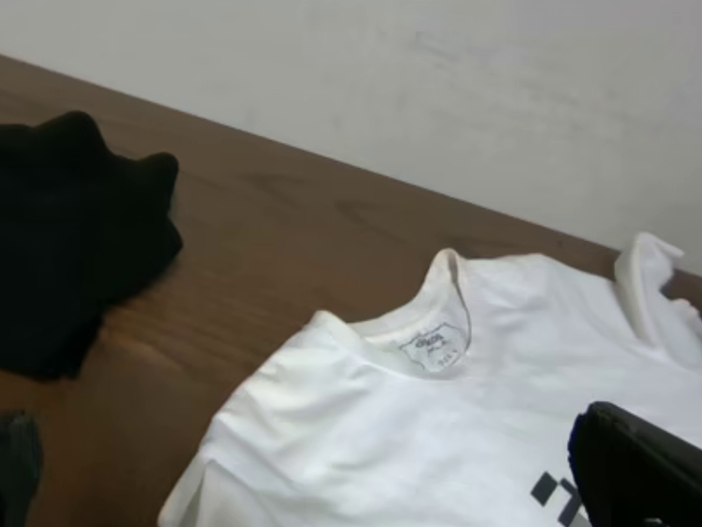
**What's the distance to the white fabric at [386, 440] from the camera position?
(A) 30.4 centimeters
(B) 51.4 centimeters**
(A)

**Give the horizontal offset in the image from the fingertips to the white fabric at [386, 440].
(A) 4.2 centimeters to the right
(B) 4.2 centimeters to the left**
(A)

